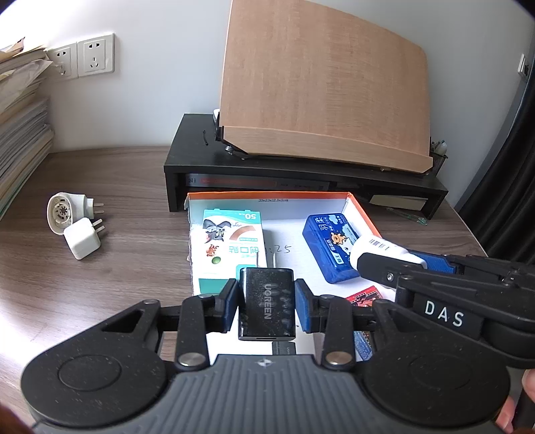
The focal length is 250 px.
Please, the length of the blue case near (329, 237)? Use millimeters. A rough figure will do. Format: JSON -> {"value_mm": 92}
